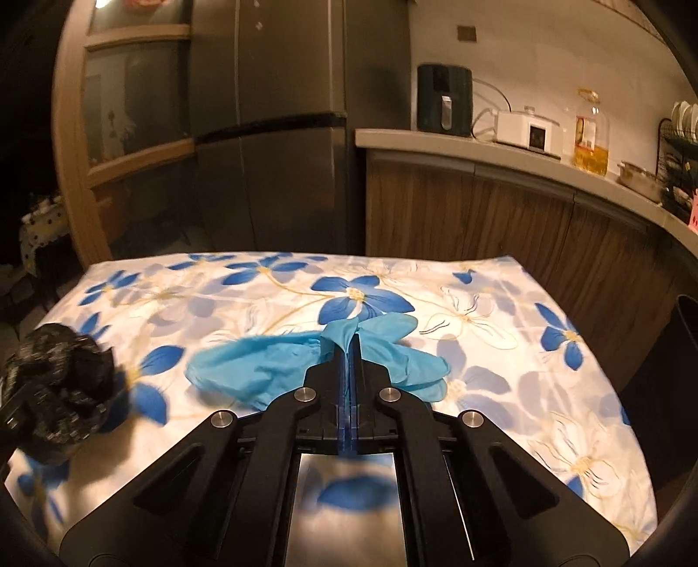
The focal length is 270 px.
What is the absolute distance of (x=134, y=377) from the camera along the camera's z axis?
0.15 meters

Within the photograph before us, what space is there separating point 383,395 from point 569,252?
763mm

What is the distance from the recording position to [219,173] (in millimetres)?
868

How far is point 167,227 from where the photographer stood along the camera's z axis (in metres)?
0.97

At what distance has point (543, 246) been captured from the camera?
1.888 ft

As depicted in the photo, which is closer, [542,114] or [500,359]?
[500,359]

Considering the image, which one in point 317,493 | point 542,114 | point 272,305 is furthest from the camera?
point 542,114

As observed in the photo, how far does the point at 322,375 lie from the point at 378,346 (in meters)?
0.05

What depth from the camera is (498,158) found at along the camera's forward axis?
0.53 meters

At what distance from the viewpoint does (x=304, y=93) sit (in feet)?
1.86

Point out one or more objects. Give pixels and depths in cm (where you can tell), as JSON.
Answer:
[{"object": "oil bottle", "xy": [590, 135]}, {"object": "steel fridge", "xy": [271, 130], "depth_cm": 67.6}, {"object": "wooden counter", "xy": [501, 152], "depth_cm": 51.8}, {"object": "air fryer", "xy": [444, 100], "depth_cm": 72.8}, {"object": "white appliance", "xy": [528, 130], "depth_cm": 60.4}, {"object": "dark bin", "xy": [663, 371]}]

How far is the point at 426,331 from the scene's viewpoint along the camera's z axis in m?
0.22

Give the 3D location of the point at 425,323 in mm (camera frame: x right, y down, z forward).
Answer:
(71, 41, 229)

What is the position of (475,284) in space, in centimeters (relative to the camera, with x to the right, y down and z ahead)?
(16.0, 0.8, 30.1)

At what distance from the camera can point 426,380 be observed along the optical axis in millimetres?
144

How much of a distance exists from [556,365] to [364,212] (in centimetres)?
73.7

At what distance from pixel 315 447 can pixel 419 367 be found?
9.6 centimetres

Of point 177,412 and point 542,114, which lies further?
point 542,114
